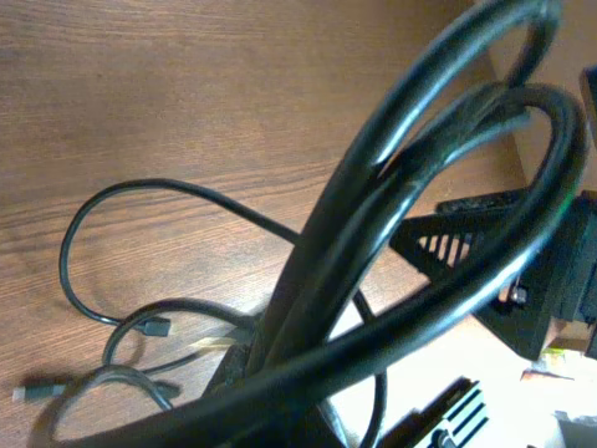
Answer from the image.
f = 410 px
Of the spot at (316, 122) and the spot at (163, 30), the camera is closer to the spot at (163, 30).
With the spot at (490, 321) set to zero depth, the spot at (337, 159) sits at thirty-two centimetres.
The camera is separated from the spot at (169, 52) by thirty-nine centimetres.
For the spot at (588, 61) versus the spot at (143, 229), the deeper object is the spot at (588, 61).
